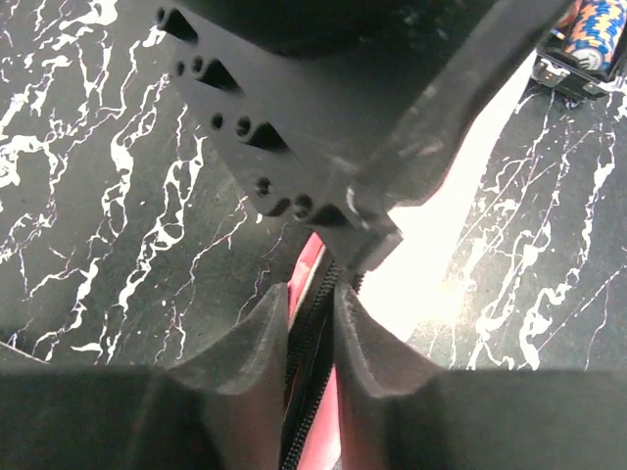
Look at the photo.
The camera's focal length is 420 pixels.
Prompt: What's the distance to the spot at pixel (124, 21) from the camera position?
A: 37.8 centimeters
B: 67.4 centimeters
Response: A

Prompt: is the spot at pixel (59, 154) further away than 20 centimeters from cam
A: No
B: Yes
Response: B

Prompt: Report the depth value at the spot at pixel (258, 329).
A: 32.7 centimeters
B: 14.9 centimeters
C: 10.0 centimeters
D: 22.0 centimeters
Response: C

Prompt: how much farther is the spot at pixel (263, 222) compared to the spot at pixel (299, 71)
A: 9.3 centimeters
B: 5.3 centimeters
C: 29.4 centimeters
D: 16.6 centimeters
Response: C

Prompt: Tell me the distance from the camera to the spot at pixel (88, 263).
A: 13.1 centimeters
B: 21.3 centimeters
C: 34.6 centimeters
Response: C

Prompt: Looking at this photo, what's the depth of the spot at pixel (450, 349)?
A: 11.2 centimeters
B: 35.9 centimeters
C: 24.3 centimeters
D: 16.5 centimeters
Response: B

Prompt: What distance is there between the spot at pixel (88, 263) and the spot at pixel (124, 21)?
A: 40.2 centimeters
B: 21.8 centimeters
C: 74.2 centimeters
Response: B

